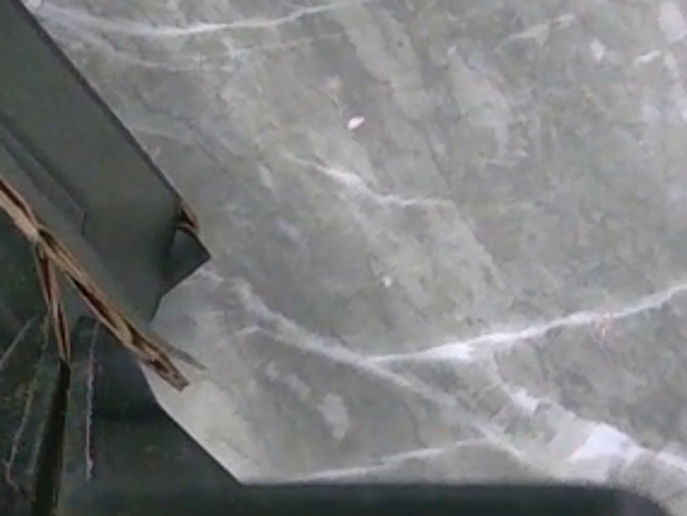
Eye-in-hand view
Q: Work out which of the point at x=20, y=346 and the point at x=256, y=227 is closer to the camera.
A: The point at x=20, y=346, it seems.
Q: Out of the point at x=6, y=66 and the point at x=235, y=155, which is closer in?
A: Should be the point at x=6, y=66.
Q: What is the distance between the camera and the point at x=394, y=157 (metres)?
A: 0.233 meters or so.
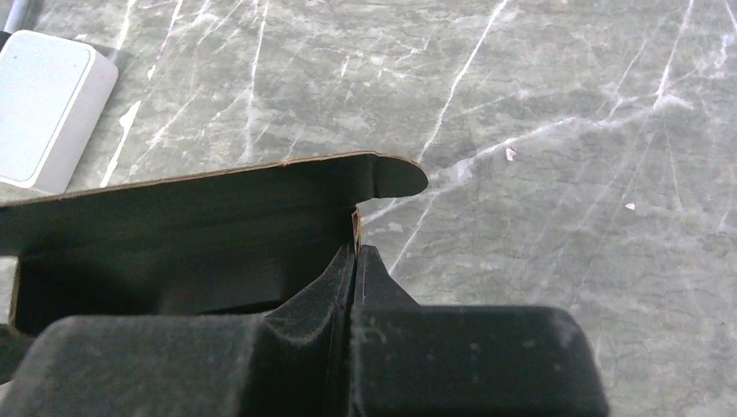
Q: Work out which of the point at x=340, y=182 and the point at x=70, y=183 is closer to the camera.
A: The point at x=340, y=182, it seems.
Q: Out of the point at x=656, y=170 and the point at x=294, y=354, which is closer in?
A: Should be the point at x=294, y=354.
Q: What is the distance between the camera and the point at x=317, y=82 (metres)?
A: 0.260 meters or so.
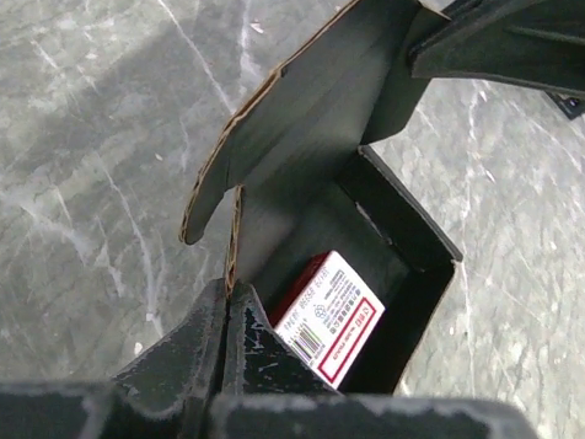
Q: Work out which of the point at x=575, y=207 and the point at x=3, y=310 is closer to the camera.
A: The point at x=3, y=310, it seems.
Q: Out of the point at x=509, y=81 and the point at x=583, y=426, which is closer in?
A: Should be the point at x=509, y=81.
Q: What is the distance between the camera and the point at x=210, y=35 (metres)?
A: 0.288 meters or so.
